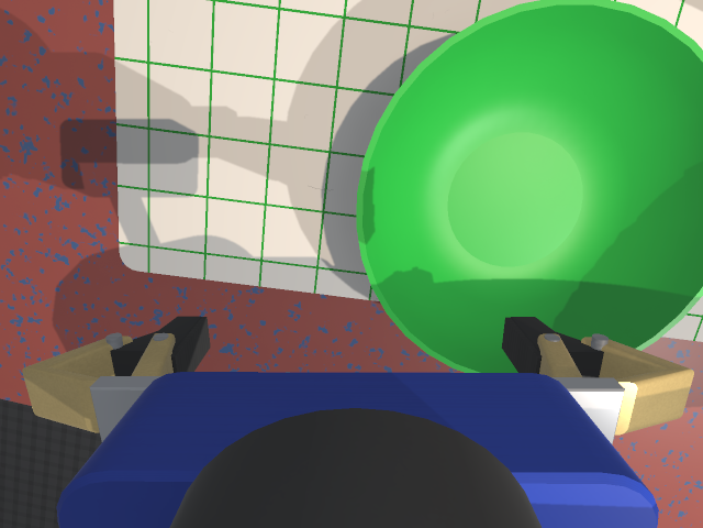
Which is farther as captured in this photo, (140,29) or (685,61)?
(140,29)

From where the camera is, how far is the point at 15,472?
135.0 cm

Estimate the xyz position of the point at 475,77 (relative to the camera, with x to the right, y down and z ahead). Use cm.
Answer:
(6.1, -9.2, 20.8)

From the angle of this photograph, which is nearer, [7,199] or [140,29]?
[140,29]

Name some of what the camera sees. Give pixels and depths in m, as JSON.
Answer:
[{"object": "bowl", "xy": [539, 183], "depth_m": 0.238}]

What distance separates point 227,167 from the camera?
24.3 centimetres

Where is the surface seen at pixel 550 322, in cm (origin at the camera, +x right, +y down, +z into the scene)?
(11.5, 3.4, 24.2)

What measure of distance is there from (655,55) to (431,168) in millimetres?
111

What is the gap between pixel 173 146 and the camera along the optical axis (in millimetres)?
241

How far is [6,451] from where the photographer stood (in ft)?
4.362

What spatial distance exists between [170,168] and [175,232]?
38mm

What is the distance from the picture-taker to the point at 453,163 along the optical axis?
0.236m

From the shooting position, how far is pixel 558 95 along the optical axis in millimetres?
219

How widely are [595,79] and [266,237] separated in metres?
0.195

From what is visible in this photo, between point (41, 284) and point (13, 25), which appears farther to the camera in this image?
point (41, 284)

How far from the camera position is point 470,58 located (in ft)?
0.643

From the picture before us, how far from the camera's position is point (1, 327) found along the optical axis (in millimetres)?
274

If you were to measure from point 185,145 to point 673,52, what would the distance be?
0.246 metres
